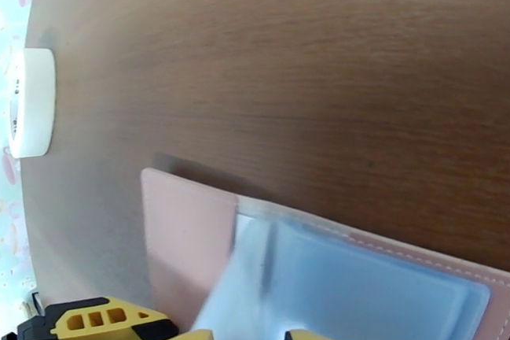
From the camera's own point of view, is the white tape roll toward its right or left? left
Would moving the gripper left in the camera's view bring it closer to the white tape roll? yes
